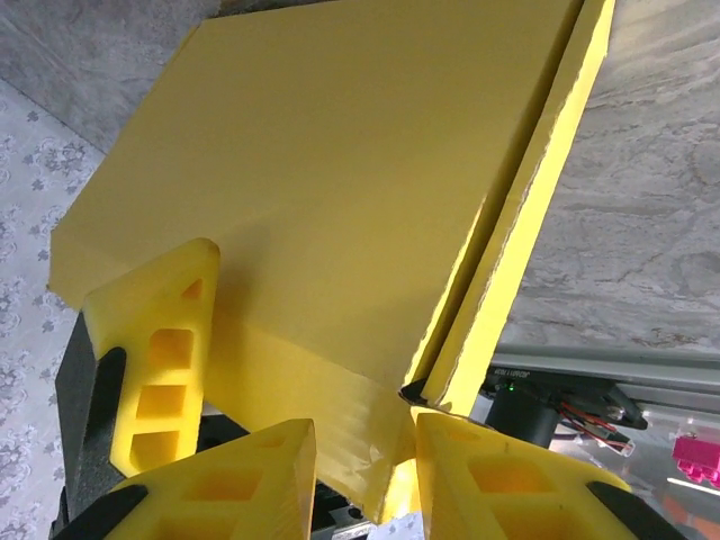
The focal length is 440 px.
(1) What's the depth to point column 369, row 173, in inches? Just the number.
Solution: 4.5
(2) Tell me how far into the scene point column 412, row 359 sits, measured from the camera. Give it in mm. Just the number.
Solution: 88
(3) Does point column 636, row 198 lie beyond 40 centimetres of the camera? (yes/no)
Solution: No
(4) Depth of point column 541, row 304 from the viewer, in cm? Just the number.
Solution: 30.5
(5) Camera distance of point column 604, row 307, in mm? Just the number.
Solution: 269
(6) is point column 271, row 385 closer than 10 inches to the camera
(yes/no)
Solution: Yes
